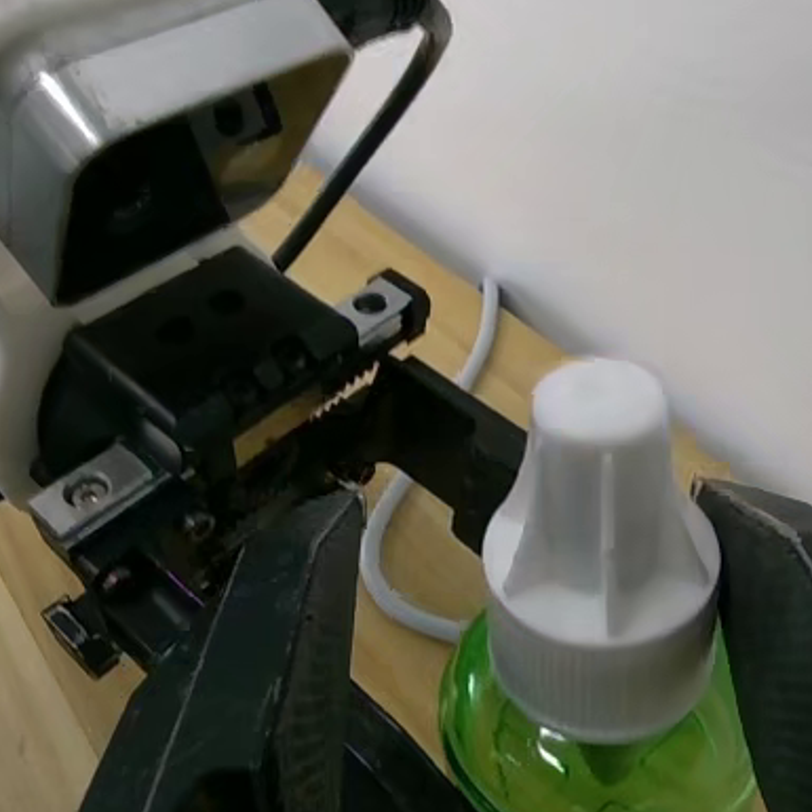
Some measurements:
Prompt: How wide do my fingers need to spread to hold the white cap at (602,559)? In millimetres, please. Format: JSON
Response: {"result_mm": 26}

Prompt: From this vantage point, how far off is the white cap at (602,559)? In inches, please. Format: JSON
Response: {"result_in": 3.4}

